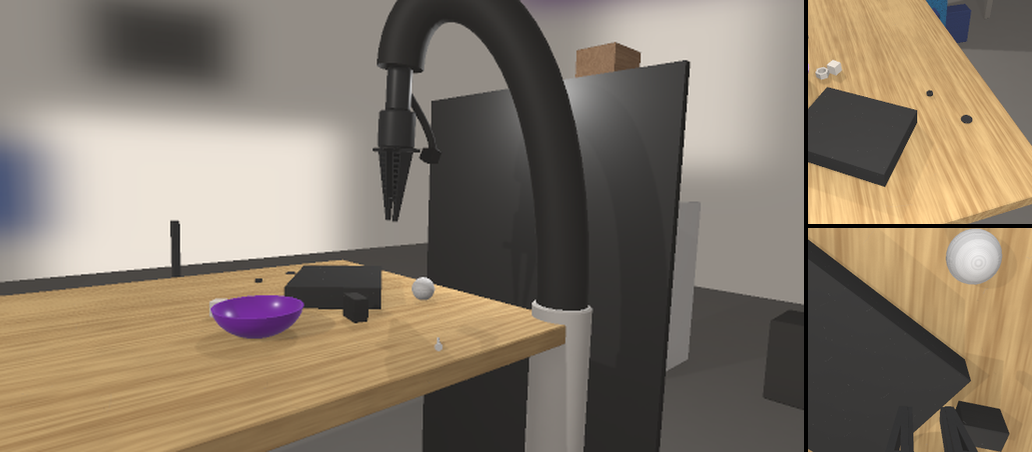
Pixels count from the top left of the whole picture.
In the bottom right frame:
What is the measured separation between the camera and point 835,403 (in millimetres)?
256

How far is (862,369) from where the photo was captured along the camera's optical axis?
0.241 m

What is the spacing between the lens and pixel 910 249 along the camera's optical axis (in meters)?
0.232

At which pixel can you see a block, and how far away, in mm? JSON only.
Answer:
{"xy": [983, 425], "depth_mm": 275}

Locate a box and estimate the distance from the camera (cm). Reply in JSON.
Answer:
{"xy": [820, 353], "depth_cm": 23.4}

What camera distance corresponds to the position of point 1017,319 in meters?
0.261

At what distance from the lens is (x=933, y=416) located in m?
0.310

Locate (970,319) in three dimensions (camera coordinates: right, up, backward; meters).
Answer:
(0.044, 0.018, -0.261)

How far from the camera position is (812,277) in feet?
0.674

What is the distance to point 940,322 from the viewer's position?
26.2cm

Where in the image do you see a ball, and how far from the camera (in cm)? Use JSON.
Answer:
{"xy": [974, 256], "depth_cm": 19.7}

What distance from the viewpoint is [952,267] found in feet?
0.684
